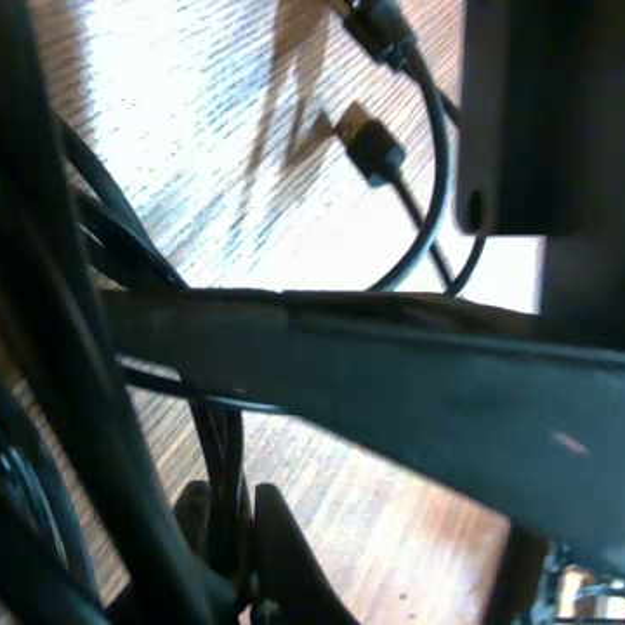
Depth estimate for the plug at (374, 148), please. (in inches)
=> Close to 7 in.
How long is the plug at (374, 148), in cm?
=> That's around 3 cm.
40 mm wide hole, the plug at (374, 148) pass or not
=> Yes.
